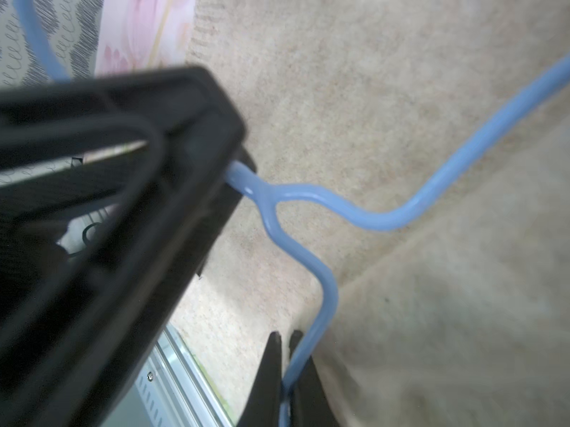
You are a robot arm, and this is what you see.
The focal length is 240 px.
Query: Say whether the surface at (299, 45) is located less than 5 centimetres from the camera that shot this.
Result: no
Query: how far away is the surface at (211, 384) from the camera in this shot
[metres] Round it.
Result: 0.22 metres
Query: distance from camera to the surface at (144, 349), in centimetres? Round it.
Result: 6 centimetres
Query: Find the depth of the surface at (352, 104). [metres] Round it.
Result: 0.11 metres
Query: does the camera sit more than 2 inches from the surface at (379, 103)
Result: yes
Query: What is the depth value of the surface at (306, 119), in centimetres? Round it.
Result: 13 centimetres
